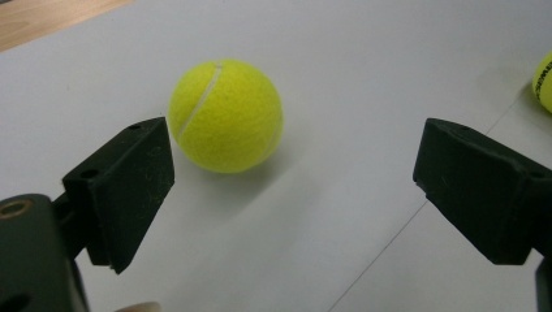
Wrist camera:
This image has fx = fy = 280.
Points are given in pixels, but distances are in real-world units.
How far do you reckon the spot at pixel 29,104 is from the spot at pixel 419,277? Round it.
0.29 meters.

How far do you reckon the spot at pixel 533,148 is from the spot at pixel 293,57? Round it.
0.20 meters.

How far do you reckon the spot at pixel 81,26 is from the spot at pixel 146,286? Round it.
0.23 meters.

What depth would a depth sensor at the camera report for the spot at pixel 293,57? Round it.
0.24 meters.

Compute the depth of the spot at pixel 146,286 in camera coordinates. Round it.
0.15 meters.

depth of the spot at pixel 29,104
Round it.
0.20 meters.

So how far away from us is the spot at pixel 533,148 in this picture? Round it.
0.22 meters.

